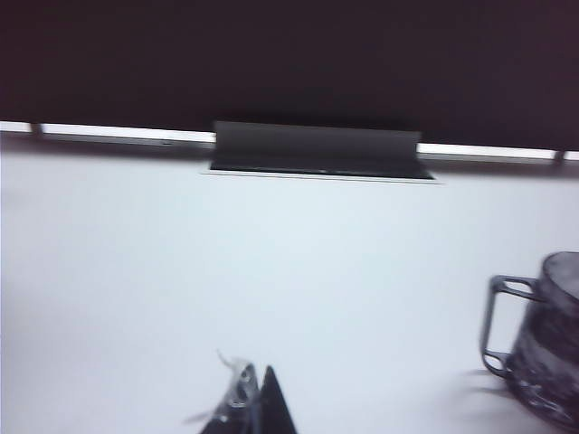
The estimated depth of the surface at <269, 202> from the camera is 55 cm.
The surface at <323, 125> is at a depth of 72 cm.
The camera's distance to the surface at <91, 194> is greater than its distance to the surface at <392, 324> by 18 cm.
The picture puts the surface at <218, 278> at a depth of 39 cm.
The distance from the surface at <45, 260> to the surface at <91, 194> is 15 cm.
